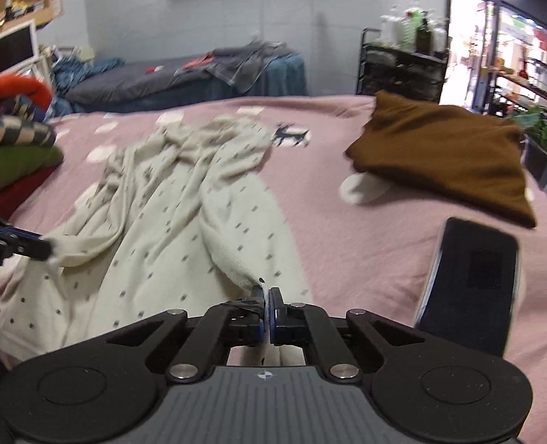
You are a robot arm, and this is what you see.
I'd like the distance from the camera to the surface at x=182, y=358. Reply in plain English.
Seen from the camera, the surface at x=182, y=358 lies at a depth of 6.0 cm.
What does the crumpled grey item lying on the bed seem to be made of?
Soft fabric
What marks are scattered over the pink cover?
Pale, whitish spots
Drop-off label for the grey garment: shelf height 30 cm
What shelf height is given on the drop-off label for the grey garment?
30 cm
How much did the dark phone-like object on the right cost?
The photo can't tell us what it cost.
